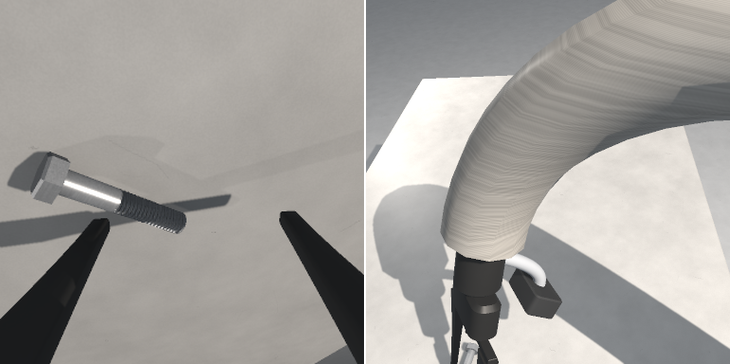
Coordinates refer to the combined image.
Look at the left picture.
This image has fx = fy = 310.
dist the bolt @ (x=99, y=195) to the point at (x=352, y=245)? -> approximately 16.7 cm
dist the point at (x=179, y=344) to the point at (x=253, y=214)? -> approximately 15.4 cm
dist the point at (x=165, y=171) to the point at (x=301, y=331)? -> approximately 24.8 cm
dist the point at (x=72, y=217) to the point at (x=352, y=12)? -> approximately 12.7 cm
